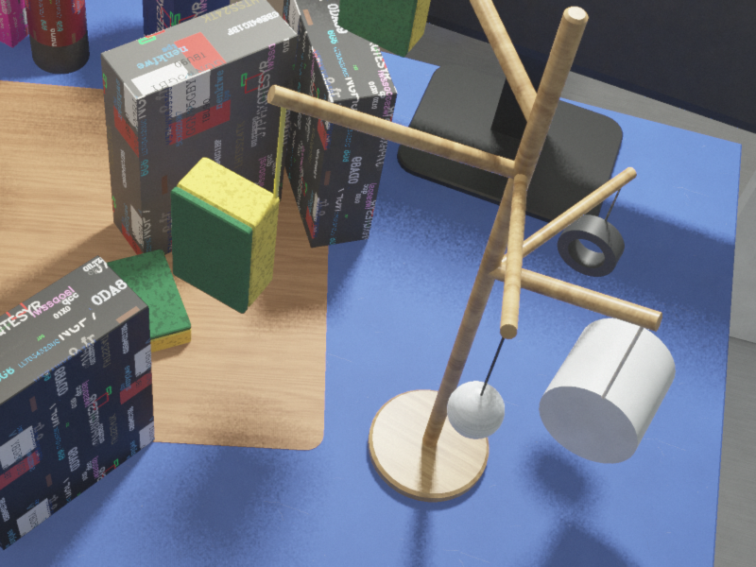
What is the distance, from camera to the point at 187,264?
2.700 feet

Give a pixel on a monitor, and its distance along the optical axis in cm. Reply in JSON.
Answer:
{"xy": [613, 50], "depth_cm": 116.3}

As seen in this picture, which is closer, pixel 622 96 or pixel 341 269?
pixel 341 269

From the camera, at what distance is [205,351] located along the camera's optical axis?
3.668ft

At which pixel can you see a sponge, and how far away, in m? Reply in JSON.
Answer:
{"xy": [223, 234], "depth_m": 0.774}

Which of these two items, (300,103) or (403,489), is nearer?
(300,103)

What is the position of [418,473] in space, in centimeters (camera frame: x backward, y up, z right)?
(-105.9, -16.5, 3.5)

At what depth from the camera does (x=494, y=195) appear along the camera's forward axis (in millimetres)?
1259

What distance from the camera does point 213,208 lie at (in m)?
0.766

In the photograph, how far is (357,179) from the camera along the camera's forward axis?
3.709ft

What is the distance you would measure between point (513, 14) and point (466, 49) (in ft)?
5.205

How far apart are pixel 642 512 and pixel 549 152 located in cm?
41.1

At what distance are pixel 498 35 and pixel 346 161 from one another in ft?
1.191

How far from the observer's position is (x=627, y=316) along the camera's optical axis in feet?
2.681

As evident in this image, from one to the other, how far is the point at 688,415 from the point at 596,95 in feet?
5.436

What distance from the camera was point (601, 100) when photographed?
269.4 cm

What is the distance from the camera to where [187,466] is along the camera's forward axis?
105.1 centimetres

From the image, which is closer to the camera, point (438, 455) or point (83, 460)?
point (83, 460)

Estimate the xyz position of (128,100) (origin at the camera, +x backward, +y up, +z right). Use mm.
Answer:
(-996, 149, -203)
